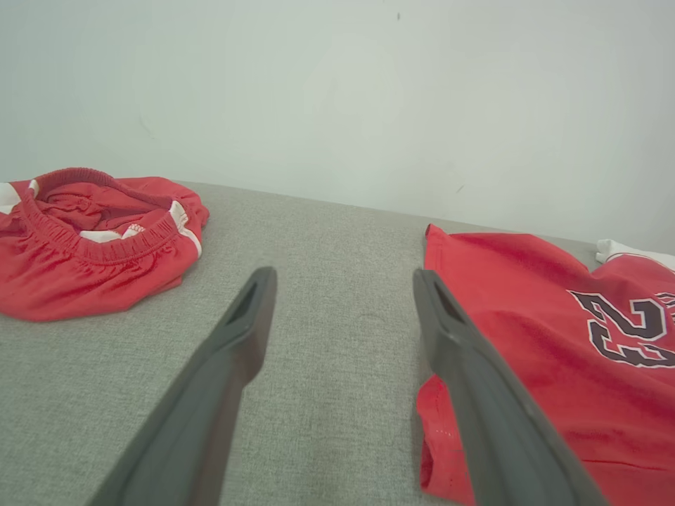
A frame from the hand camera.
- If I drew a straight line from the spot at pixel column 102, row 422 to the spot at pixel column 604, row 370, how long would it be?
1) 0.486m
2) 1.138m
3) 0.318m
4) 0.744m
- 3
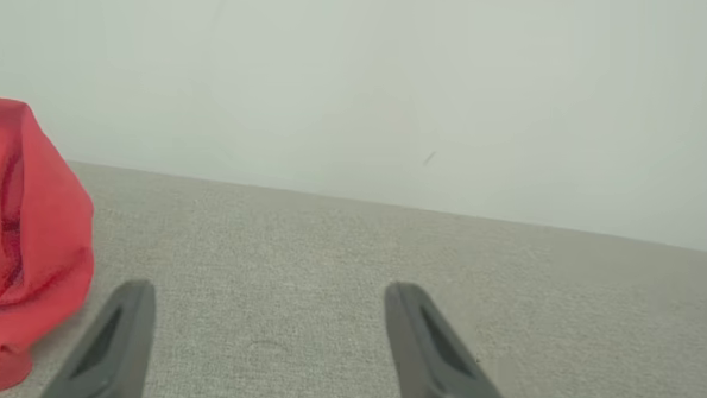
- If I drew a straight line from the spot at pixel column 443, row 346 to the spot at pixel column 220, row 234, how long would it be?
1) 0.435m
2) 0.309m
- 2
